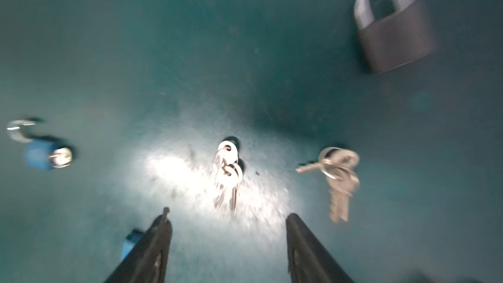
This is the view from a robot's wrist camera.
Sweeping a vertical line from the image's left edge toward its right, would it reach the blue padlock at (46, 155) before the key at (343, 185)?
yes
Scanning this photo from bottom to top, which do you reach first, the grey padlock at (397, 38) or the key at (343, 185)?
the key
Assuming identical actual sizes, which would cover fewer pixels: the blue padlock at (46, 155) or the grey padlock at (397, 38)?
the blue padlock
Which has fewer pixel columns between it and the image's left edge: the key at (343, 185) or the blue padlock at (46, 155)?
the blue padlock
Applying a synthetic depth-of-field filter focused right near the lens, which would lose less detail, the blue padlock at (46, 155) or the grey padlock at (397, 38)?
the grey padlock
